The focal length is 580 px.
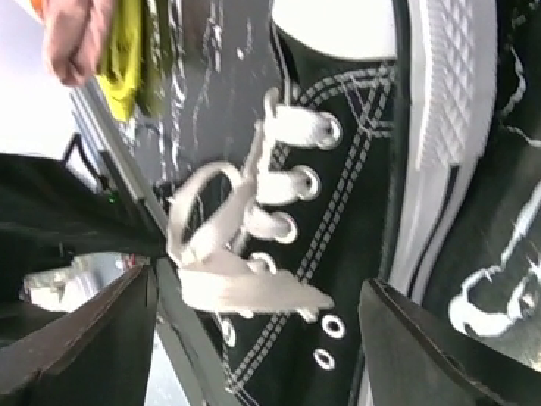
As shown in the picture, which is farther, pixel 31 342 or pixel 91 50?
pixel 91 50

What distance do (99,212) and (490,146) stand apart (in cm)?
15.9

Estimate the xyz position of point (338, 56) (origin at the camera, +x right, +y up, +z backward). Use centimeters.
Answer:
(1.8, 3.9, -15.5)

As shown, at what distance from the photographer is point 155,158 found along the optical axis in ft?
1.664

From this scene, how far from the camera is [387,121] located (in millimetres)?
156

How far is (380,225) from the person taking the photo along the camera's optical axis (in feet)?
0.574

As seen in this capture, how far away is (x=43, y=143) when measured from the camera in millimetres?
879

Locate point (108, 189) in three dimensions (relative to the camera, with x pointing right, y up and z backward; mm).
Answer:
(-185, 16, -652)

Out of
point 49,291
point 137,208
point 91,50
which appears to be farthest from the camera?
point 49,291

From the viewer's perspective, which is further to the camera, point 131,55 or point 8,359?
point 131,55

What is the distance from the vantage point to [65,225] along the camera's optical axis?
222 millimetres

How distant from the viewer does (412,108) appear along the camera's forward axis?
0.499ft

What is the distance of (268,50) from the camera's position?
0.933ft

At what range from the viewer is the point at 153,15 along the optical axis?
437 mm

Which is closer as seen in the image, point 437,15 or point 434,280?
point 437,15

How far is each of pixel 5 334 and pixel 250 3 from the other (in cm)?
19.3

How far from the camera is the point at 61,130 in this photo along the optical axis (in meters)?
0.880

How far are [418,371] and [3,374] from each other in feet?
0.209

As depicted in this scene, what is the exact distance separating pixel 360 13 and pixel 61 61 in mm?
368

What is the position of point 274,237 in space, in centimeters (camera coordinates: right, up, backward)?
(0.1, -1.1, -17.8)

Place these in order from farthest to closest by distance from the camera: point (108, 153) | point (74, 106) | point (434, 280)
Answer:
point (74, 106) > point (108, 153) > point (434, 280)

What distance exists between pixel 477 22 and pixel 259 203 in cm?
8.0

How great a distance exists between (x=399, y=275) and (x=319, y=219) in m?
0.038
